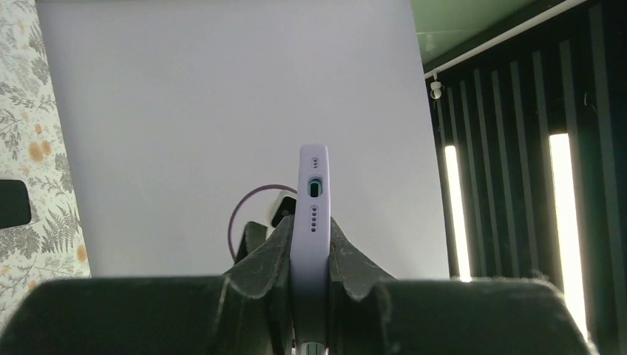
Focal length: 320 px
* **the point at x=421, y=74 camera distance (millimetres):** 928
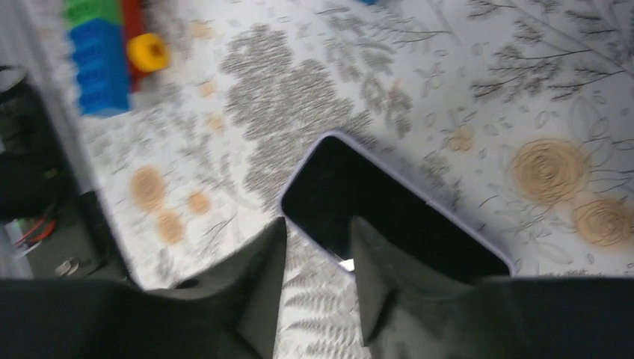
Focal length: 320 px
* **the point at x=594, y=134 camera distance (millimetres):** 180
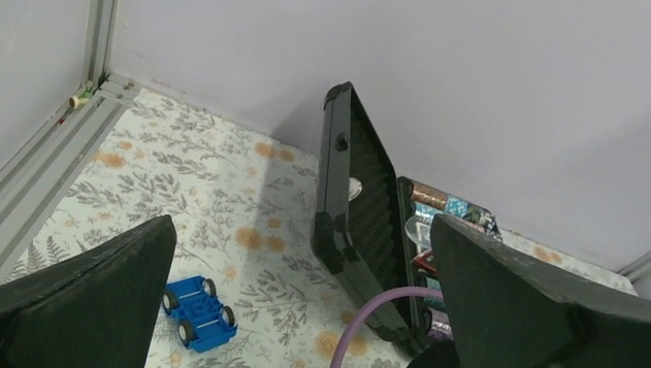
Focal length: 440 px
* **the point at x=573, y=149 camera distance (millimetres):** 824
